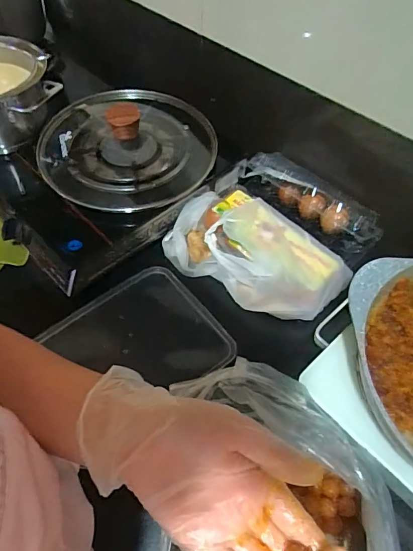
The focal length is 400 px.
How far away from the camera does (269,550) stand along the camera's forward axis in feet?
0.80

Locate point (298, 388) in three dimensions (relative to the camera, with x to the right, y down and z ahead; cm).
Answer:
(10.0, 12.3, 43.5)

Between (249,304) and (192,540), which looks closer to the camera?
(192,540)

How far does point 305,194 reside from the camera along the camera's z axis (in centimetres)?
64.3

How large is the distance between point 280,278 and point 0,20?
28.82 inches

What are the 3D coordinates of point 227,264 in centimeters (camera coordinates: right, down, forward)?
(3.2, -1.7, 59.6)

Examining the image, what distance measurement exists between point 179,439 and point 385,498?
0.27m

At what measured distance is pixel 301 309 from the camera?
1.848 ft

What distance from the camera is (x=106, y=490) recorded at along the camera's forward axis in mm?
262

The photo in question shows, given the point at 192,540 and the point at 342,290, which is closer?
the point at 192,540

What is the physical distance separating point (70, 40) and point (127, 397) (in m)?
1.05

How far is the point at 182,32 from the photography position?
0.71 meters

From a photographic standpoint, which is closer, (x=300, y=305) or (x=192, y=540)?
(x=192, y=540)

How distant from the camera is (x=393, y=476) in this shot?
1.401ft

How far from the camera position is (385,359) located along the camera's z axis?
0.46 m

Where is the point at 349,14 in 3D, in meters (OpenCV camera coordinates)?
(0.302, -0.551, 0.843)

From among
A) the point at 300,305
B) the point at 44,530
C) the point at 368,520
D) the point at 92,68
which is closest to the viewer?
the point at 44,530

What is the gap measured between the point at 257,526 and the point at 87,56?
3.555ft

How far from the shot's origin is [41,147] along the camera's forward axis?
0.69m

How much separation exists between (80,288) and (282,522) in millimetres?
444

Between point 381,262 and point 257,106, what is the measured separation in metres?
0.45

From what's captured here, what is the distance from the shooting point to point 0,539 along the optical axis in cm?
19.0

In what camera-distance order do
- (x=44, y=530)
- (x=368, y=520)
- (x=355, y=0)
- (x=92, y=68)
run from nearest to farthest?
(x=44, y=530) → (x=368, y=520) → (x=355, y=0) → (x=92, y=68)
